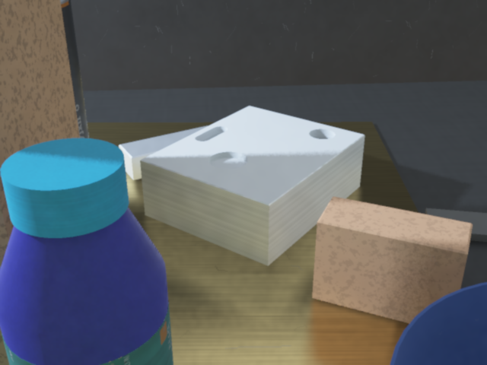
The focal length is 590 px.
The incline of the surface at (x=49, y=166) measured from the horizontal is 0°.
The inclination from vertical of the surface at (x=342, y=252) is 0°.
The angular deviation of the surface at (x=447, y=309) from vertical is 1°.
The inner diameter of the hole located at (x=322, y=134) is 1.6 centimeters.
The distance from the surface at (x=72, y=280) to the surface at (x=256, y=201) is 15.8 centimeters.
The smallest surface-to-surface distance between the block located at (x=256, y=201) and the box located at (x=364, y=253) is 2.7 centimeters.
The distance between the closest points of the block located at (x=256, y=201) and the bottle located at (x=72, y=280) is 10.7 centimeters.
